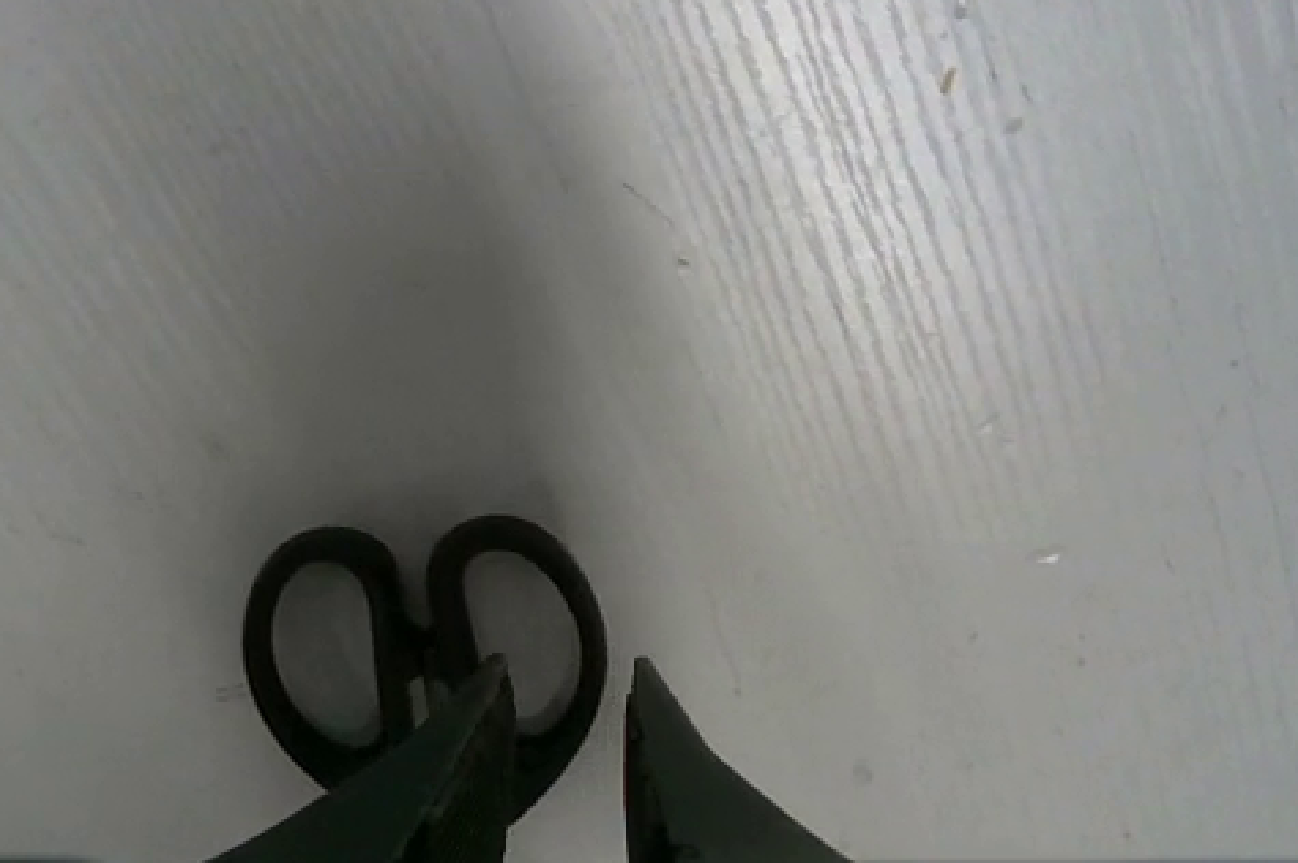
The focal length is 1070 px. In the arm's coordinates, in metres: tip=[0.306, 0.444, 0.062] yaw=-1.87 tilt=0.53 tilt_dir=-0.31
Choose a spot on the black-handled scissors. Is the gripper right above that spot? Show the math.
Black-handled scissors: pixel (413, 654)
Spot straight below the gripper: (576, 575)
Offset right in the image ≈ -0.029 m
Offset up in the image ≈ -0.015 m
Image right, in the arm's axes = (cos(yaw), sin(yaw)) = (cos(-1.87), sin(-1.87)) = (-0.295, -0.956)
Image up, in the arm's axes = (-sin(yaw), cos(yaw)) = (0.956, -0.295)
Move = offset right × image right + offset up × image up = -0.029 × (-0.295, -0.956) + (-0.015) × (0.956, -0.295) = (-0.006, 0.032) m
New position = tip + move = (0.306, 0.444) + (-0.006, 0.032) = (0.300, 0.476) m
Distance to move = √((-0.006)² + 0.032²) = 0.033 m
Lined up (within 0.02 m)? 0.033 ≥ 0.02, so no
